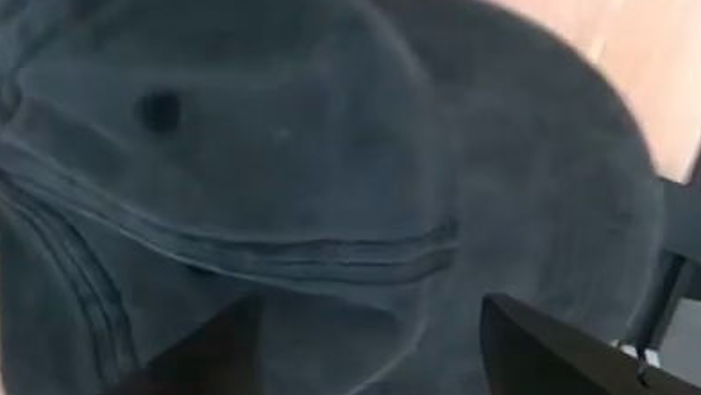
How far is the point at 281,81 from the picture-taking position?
0.571 ft

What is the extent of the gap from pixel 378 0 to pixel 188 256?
9.9cm

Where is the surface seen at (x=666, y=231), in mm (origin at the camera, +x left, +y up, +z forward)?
(-135, -15, 253)

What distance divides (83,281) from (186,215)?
36 mm

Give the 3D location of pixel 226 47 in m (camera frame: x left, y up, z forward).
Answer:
(0.036, 0.043, 0.167)

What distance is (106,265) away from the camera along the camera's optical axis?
0.166m

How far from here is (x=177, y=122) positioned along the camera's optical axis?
167mm

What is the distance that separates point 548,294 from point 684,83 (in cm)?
10.4

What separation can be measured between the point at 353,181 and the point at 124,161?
2.76 inches

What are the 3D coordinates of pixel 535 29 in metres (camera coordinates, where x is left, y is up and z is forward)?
(-0.064, 0.059, 0.208)

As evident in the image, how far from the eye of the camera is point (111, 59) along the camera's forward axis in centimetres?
15.7

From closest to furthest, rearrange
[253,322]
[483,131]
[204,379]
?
[204,379], [253,322], [483,131]

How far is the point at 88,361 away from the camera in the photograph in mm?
167

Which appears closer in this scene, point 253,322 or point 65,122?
point 253,322

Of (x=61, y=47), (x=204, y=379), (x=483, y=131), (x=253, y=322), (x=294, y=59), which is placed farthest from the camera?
(x=483, y=131)

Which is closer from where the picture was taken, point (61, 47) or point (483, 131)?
point (61, 47)

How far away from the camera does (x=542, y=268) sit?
228 mm

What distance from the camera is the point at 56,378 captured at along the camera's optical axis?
167mm

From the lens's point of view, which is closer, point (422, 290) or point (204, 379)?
point (204, 379)

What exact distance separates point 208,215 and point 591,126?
5.74 inches

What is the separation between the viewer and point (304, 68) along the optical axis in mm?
176

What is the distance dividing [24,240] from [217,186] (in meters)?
0.056

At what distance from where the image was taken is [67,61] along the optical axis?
6.08 inches
